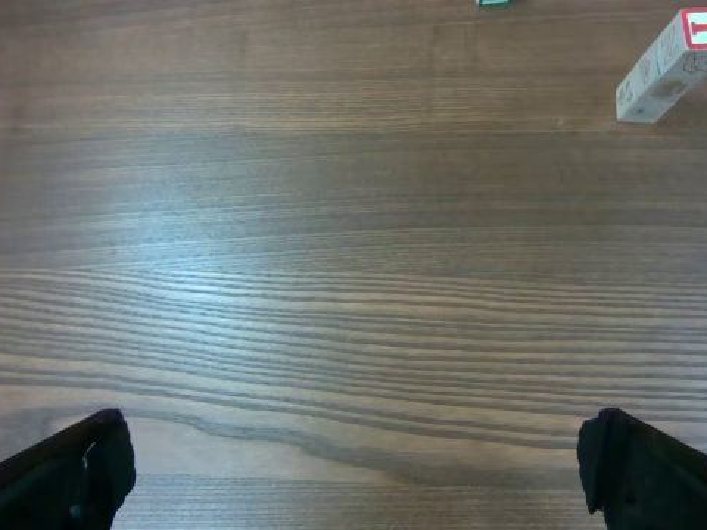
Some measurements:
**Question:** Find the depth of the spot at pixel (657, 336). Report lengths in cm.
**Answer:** 33.9 cm

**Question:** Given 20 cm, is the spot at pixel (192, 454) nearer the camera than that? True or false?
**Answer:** false

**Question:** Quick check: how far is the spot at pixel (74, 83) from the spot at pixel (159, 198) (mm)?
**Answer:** 145 mm

